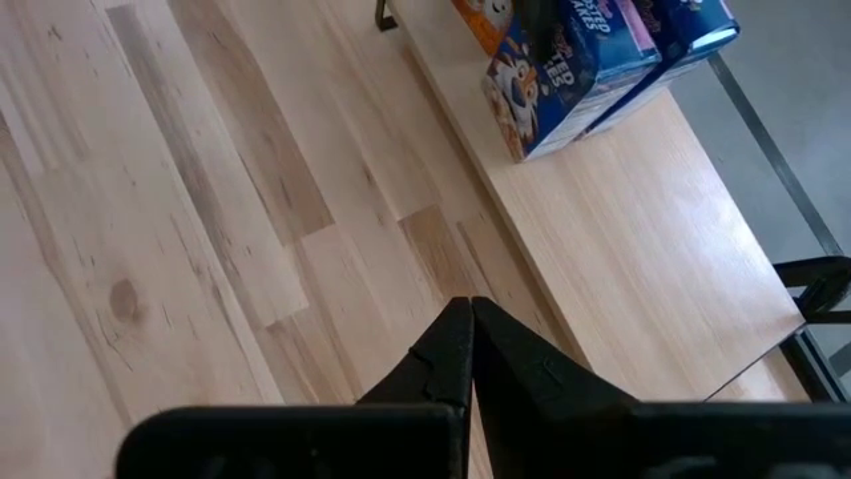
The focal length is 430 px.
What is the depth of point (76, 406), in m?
0.280
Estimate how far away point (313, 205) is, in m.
0.342
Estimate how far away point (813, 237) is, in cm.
157.5
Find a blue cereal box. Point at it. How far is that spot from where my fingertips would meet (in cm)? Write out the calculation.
Where the fingertips would meet: pixel (474, 315), depth ≈ 10.9 cm
Blue cereal box: pixel (551, 95), depth ≈ 27.1 cm
Forward = object depth - fingertip depth = 27.1 - 10.9 = 16.2 cm
Right of the fingertips ≈ 6.4 cm
Down from the fingertips ≈ -11.1 cm
Straight-line distance = √(forward² + right² + down²) = √(16.2² + 6.4² + (-11.1)²) = 20.7 cm
